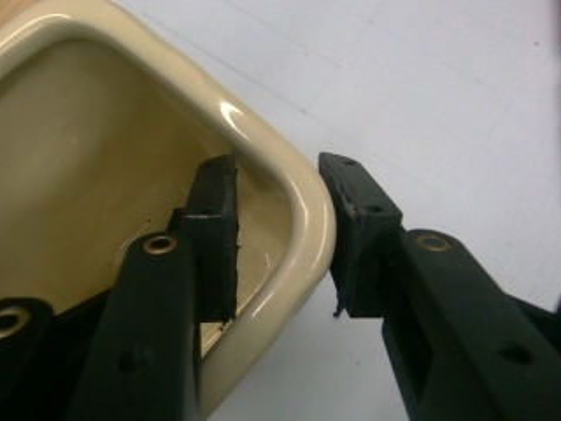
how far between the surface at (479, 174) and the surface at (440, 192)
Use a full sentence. The distance separating the surface at (479, 174) and the surface at (440, 192) is roughly 0.8in.
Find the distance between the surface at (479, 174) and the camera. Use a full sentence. The surface at (479, 174) has a depth from the camera of 7.2in.
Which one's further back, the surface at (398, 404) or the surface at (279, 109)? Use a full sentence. As for the surface at (398, 404) and the surface at (279, 109), the farther away is the surface at (279, 109).
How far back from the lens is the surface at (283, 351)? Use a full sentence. The z-distance from the camera to the surface at (283, 351) is 6.5in.
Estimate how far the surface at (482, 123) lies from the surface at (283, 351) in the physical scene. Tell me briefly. Straight-line distance, the surface at (283, 351) to the surface at (482, 123): 5.6in.
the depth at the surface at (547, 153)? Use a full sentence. The z-distance from the camera to the surface at (547, 153) is 7.2in.
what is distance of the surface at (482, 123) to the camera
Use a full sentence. The distance between the lens and the surface at (482, 123) is 7.3in.
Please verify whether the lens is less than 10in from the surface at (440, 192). yes
